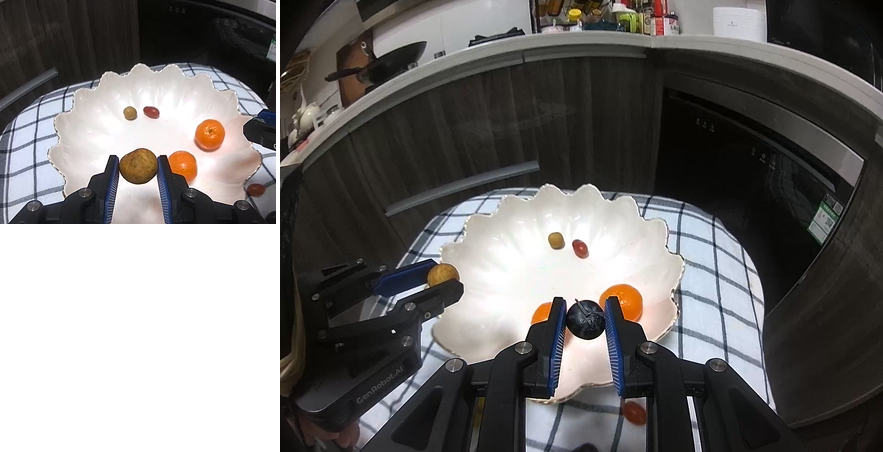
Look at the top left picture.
[request] how far between the red grape seen at (151, 111) and the green grape seen at (130, 112)
Report lengths in millimetres.
[reply] About 36 mm.
[request] Of the two, the oven seen at (210, 36) and the green grape seen at (130, 112), which one is farther back?
[reply] The oven.
[request] distance from camera to the spot at (258, 87) (millimetres)?
[reply] About 476 mm.
[request] Is the red grape seen at (151, 111) farther from the camera than the brown round fruit seen at (138, 169)? Return a boolean.
[reply] True
